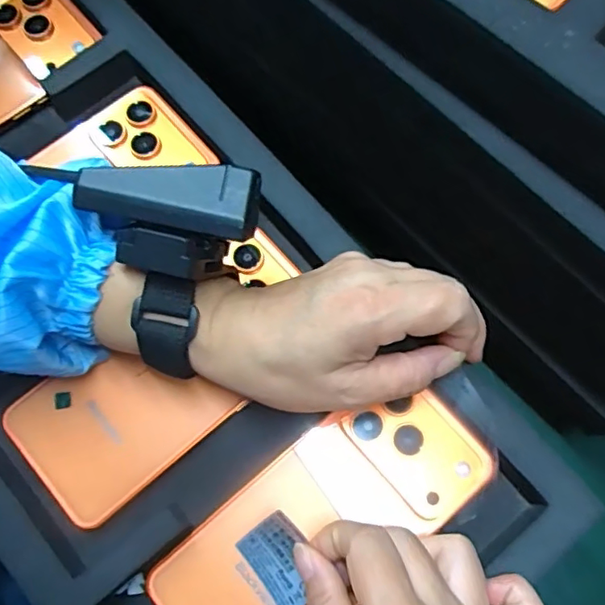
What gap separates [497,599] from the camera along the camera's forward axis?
0.744ft

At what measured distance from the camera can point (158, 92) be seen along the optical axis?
1.108 ft

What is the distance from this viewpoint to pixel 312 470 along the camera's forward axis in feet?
0.890

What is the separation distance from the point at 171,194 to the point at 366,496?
0.538ft

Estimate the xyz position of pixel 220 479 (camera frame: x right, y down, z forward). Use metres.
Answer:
(-0.041, 0.088, 0.275)

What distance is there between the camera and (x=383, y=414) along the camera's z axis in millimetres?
274

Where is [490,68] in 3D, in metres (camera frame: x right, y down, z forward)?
(0.062, -0.077, 0.191)

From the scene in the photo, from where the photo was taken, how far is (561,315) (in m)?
0.249

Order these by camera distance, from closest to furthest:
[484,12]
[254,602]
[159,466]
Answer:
[484,12], [254,602], [159,466]

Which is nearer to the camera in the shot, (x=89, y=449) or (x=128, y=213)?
(x=128, y=213)

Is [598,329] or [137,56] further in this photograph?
[137,56]

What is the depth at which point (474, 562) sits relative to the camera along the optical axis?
0.235 m

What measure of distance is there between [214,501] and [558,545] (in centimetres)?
16.0

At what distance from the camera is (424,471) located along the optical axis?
26.7cm

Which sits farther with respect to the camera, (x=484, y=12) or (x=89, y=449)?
(x=89, y=449)

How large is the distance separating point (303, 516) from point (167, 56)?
0.263m

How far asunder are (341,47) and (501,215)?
9.5 cm

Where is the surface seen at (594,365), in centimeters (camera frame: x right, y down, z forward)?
(13.5, 2.9, 25.7)

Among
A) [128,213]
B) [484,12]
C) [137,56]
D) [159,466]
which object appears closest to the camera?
[484,12]

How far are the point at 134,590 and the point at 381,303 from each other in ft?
0.588

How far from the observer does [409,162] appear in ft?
0.859

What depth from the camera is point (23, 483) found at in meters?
0.278

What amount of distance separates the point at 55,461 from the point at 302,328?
0.478 ft
